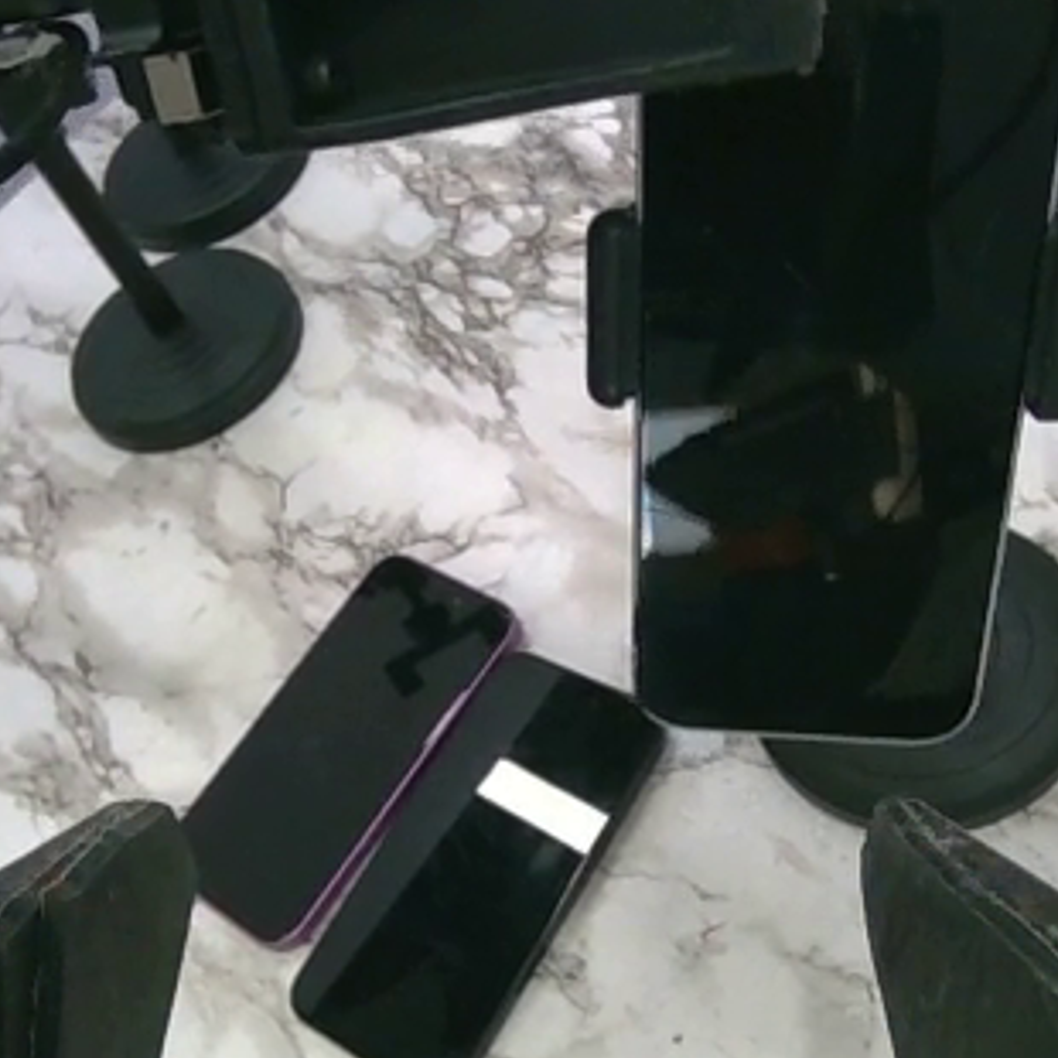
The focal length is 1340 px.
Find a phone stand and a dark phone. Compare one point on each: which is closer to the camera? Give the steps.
Phone stand: at (1025, 735), depth ≈ 40.1 cm
Dark phone: at (844, 216), depth ≈ 23.7 cm
Depths: 23.7 < 40.1
Closer to the camera: dark phone
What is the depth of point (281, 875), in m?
0.463
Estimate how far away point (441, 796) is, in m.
0.460
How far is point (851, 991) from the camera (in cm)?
39.8
